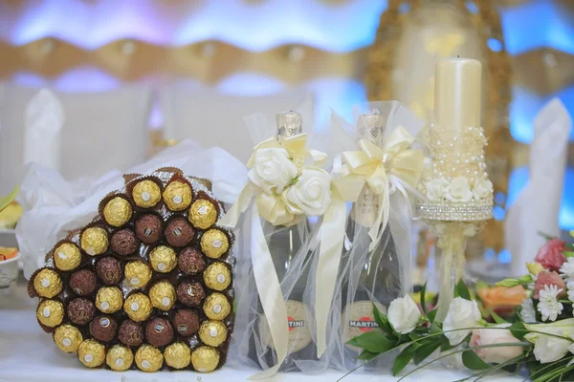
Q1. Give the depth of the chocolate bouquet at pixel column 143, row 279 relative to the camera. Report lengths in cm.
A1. About 112.3 centimeters

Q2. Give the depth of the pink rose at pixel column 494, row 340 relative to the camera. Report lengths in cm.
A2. About 113.0 centimeters

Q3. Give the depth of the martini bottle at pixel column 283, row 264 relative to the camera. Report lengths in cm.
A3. About 118.1 centimeters

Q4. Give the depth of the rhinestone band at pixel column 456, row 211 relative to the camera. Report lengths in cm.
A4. About 117.4 centimeters

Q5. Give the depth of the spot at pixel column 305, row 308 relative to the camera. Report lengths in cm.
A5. About 115.3 centimeters

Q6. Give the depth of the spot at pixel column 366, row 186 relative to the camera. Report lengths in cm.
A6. About 117.1 centimeters

